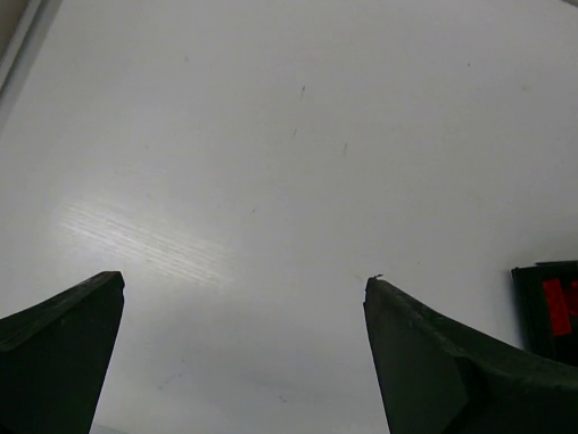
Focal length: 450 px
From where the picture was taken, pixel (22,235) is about 17.9 inches away.
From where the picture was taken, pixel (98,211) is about 18.7 inches away.
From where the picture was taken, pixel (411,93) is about 22.6 inches away.
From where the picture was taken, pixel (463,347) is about 3.4 inches away.
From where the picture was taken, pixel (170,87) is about 20.2 inches away.
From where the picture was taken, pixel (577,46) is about 25.0 inches away.
